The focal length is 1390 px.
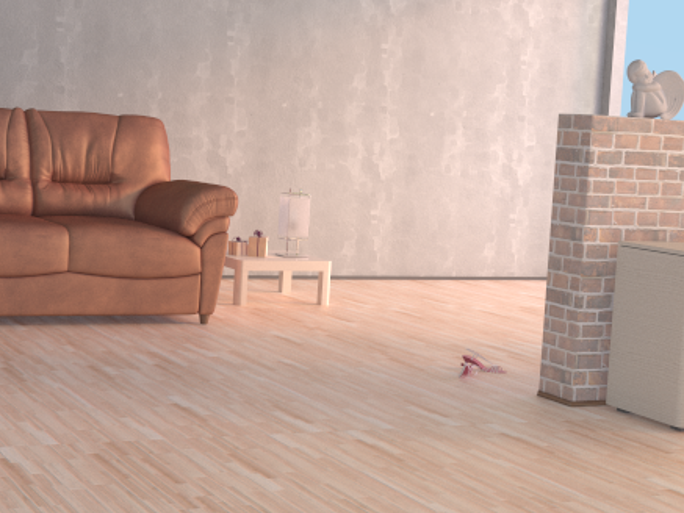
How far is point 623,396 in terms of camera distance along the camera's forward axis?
501 cm

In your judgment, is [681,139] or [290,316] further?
[290,316]

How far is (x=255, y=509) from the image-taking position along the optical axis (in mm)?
3487

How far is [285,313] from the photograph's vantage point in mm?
7039

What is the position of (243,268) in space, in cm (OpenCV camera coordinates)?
(-51, 6, 720)

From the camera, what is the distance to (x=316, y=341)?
6.20m

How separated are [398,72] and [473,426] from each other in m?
4.49

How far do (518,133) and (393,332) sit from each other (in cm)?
302

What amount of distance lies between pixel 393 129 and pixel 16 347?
12.6ft

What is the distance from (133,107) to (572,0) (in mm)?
3167

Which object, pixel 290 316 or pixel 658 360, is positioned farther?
pixel 290 316

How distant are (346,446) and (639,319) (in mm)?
1293

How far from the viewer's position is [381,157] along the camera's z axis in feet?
28.9

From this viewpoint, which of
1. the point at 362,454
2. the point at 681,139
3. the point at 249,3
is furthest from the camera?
the point at 249,3

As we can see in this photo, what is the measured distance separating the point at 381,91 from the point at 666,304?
4.20 metres

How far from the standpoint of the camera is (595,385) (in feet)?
16.9

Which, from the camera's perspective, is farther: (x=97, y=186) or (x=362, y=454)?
(x=97, y=186)

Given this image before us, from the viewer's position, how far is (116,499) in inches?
137

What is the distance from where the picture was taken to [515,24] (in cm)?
916

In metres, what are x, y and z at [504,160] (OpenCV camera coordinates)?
(1.07, -0.64, 9.24)

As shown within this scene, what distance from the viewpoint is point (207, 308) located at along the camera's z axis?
21.2 ft

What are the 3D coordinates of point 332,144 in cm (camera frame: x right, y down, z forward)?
(-6, -70, 863)

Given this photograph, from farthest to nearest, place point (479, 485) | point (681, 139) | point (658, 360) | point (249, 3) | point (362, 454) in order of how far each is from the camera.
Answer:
1. point (249, 3)
2. point (681, 139)
3. point (658, 360)
4. point (362, 454)
5. point (479, 485)
